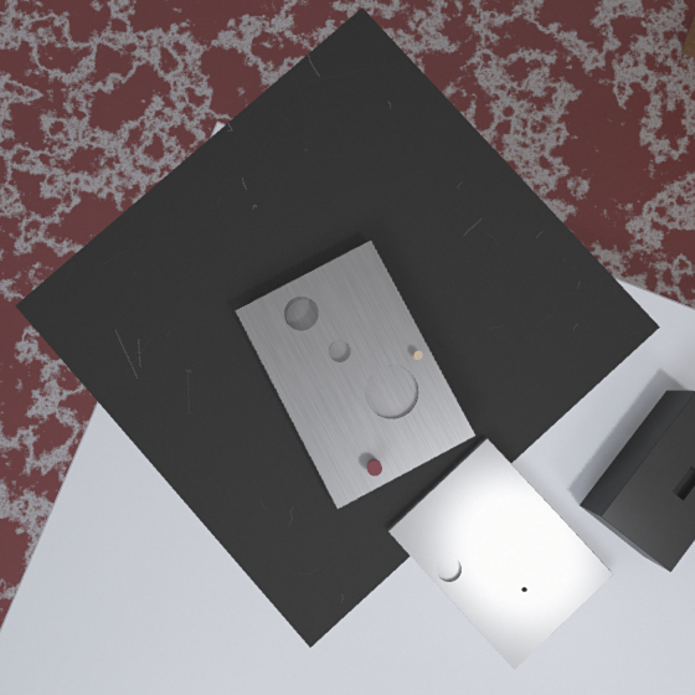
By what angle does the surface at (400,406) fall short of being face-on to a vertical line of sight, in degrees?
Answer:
1
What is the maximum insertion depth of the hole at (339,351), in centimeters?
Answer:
0.7
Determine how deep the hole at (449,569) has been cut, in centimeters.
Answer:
0.5
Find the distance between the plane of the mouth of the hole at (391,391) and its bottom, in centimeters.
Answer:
0.5
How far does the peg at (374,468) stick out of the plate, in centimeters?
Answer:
1.3
